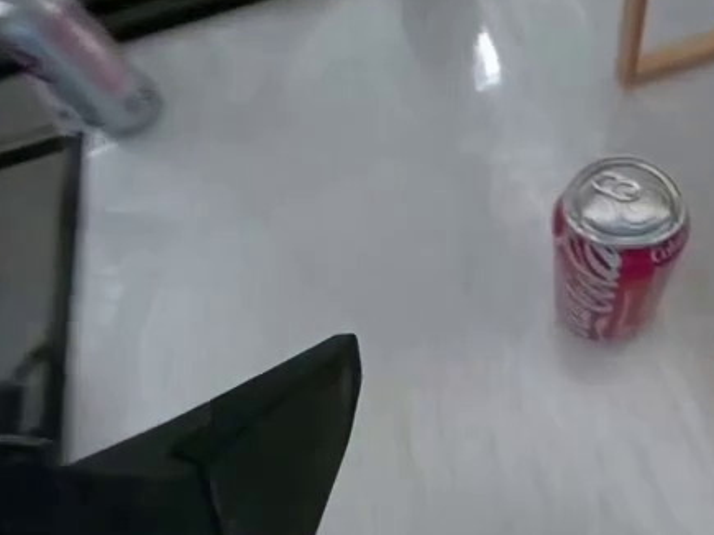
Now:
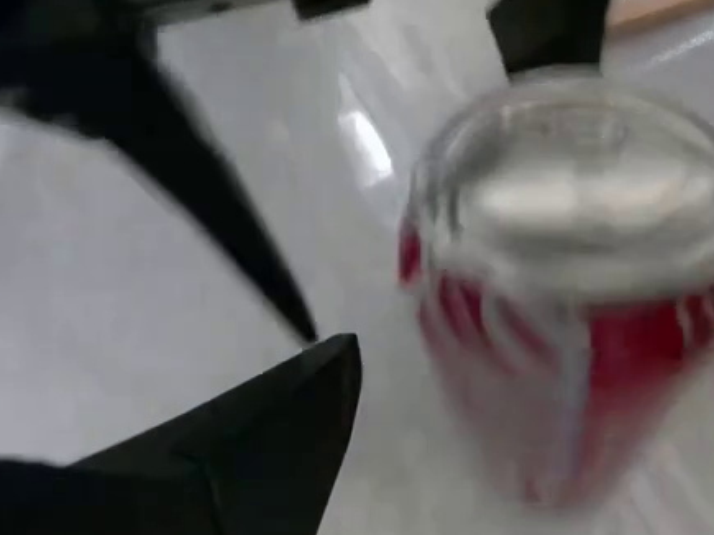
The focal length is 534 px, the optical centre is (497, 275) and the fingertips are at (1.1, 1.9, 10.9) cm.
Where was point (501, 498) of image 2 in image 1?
[575, 334]
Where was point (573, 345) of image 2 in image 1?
[615, 262]
